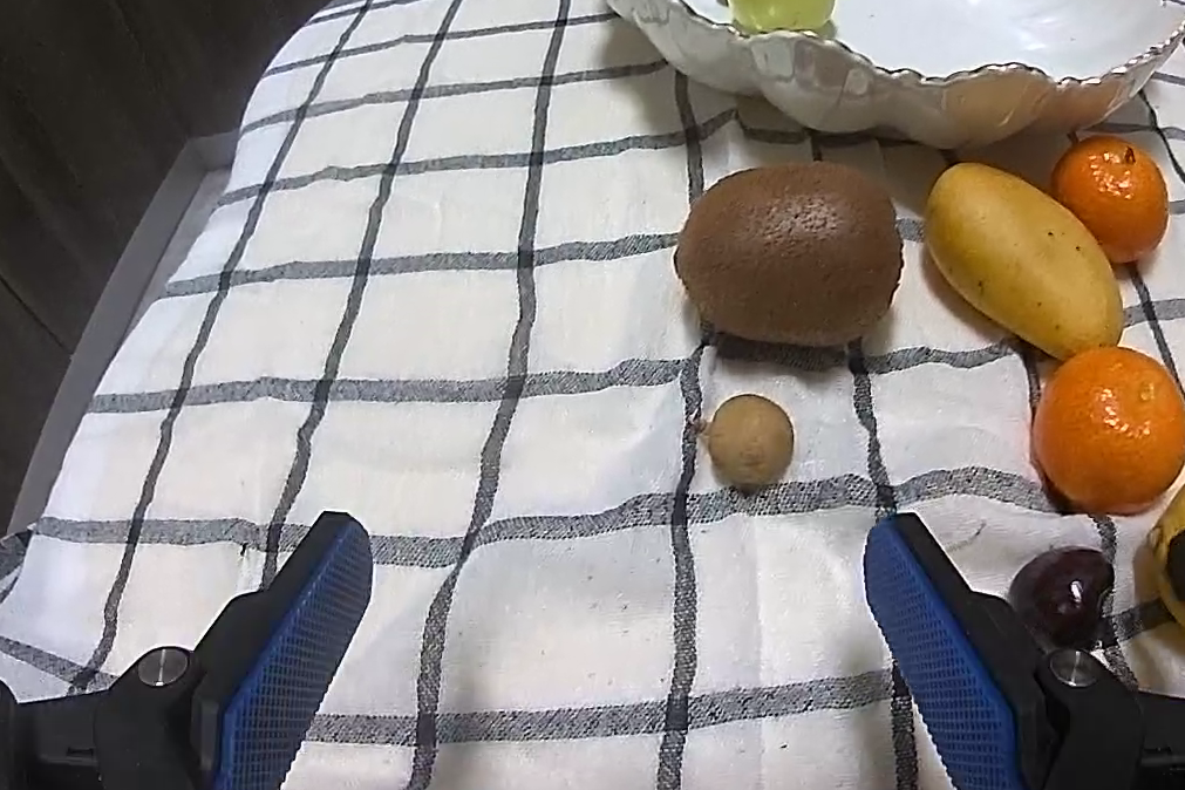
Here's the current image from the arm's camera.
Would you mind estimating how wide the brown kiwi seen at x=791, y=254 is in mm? 63 mm.
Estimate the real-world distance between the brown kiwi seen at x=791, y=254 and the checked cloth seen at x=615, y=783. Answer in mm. 136 mm.
